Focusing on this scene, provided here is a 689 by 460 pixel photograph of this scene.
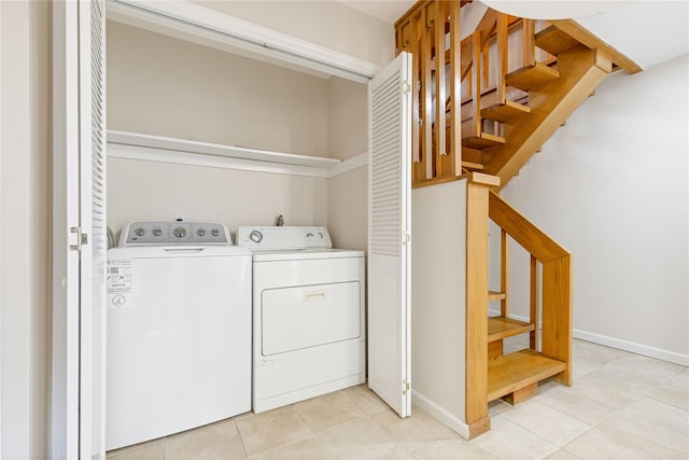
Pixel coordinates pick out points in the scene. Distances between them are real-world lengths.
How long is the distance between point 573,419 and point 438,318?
899 millimetres

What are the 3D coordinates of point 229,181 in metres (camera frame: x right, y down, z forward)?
(-0.90, -0.38, 2.46)

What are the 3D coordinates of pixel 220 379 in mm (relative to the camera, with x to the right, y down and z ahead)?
(-676, 814, 1696)

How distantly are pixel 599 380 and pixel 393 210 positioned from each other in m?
1.90

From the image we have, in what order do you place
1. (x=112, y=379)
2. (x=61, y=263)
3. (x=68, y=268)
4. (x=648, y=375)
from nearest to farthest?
(x=68, y=268), (x=61, y=263), (x=112, y=379), (x=648, y=375)

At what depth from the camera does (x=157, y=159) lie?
7.22 feet

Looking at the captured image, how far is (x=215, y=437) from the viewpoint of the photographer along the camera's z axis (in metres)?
1.58

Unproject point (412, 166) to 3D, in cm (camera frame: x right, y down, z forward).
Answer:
(43, -40, 197)

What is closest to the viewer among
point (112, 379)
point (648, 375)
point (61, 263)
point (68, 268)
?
point (68, 268)

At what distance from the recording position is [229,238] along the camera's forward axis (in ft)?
7.52

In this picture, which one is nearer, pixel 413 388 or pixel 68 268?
pixel 68 268

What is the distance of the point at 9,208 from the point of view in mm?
929

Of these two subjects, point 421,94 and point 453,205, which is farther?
point 421,94

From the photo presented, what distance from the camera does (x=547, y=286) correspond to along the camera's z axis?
7.28ft

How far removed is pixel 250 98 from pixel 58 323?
215 centimetres

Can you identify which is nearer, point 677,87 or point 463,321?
point 463,321

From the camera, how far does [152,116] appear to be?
227 cm

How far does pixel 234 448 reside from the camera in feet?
4.92

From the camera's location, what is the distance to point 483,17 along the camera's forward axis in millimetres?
2457

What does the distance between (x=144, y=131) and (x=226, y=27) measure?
1123 millimetres

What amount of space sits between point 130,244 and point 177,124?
97 cm

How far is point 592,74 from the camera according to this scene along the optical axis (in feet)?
7.23

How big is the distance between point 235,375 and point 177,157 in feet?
5.08
